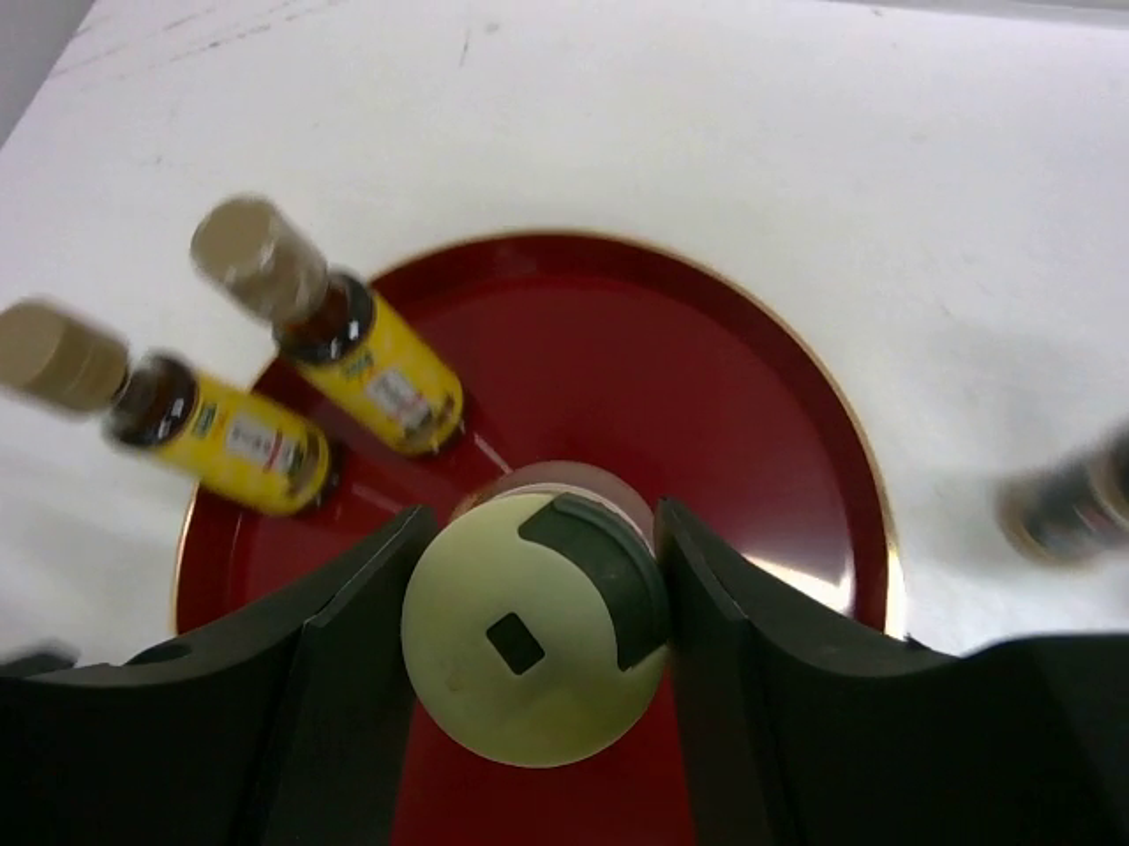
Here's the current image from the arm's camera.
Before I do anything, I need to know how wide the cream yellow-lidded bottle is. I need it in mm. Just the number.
43
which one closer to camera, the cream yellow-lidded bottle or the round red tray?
cream yellow-lidded bottle
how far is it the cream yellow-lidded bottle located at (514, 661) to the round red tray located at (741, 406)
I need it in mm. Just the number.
225
